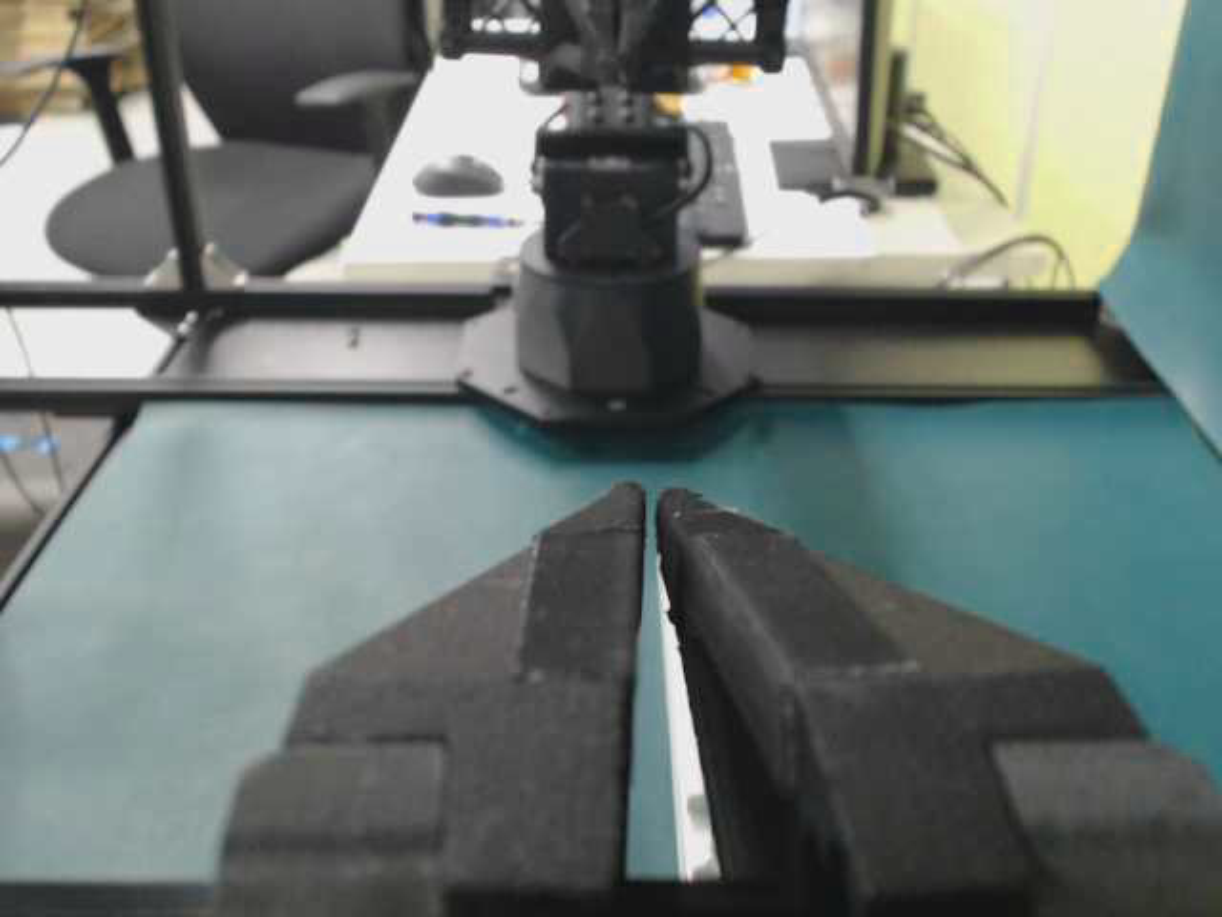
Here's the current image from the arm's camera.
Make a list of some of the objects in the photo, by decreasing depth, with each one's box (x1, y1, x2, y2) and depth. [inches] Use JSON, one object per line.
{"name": "black office chair", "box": [46, 0, 430, 275], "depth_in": 77.2}
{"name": "white desk", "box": [342, 57, 1020, 287], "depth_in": 61.2}
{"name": "black computer mouse", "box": [414, 155, 504, 197], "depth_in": 49.0}
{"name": "black computer monitor", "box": [773, 0, 936, 195], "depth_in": 49.0}
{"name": "black keyboard", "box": [689, 122, 748, 248], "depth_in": 45.9}

